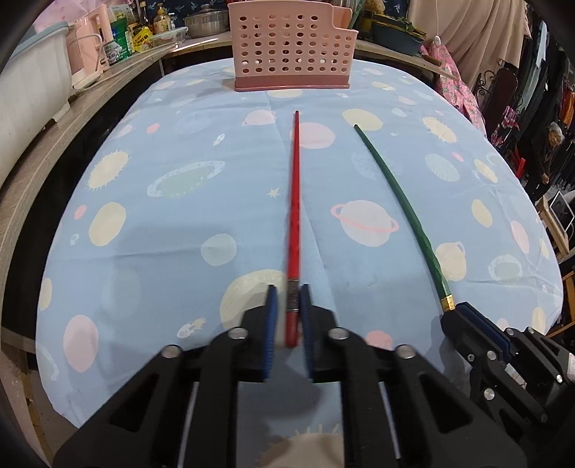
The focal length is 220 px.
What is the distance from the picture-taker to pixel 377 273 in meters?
0.14

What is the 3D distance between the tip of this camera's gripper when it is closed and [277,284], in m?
0.007

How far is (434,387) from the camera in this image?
4.5 cm

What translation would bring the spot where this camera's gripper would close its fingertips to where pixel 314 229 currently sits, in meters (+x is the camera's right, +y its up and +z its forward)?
(0.019, 0.037, 0.022)

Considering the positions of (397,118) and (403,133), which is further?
(397,118)

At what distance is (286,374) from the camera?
103mm

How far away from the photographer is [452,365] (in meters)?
0.10

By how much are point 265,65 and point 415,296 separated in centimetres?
32.7

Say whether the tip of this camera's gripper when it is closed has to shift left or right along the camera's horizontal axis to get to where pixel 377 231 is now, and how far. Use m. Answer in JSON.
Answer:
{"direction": "right", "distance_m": 0.066}

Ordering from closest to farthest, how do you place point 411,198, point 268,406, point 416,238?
1. point 268,406
2. point 416,238
3. point 411,198

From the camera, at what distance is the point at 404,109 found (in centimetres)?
26.8

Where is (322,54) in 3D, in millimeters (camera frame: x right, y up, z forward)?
(51, 263, 244)

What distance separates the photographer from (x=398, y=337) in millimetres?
113

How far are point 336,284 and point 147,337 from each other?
0.13 m

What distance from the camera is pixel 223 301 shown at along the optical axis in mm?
125

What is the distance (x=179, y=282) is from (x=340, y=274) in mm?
104

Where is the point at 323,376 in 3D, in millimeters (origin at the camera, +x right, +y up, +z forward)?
(12, -49, 64)

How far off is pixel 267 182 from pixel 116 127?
292 millimetres

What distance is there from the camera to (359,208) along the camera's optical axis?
163mm

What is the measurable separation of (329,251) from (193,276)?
0.09m

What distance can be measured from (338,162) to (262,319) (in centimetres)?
15.3

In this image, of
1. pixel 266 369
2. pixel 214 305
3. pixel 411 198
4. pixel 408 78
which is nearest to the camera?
pixel 266 369

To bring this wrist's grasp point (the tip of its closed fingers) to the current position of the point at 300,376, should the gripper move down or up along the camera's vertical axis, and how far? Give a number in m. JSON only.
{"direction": "down", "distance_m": 0.044}

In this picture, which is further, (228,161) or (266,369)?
(228,161)

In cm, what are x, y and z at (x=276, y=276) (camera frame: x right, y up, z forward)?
(-0.7, -2.7, 13.4)

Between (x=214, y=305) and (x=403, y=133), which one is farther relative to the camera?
(x=403, y=133)

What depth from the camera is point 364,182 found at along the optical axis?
0.586ft
